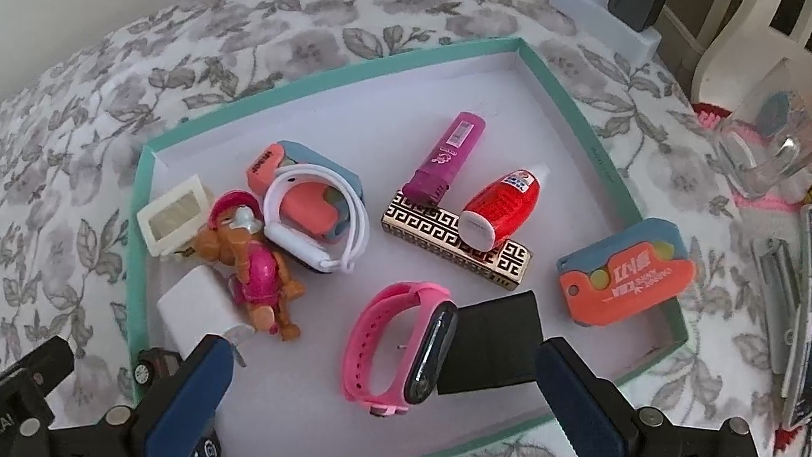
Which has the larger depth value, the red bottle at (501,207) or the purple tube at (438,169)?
the purple tube

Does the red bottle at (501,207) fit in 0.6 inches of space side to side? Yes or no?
no

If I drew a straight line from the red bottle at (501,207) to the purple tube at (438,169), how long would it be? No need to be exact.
about 4 centimeters

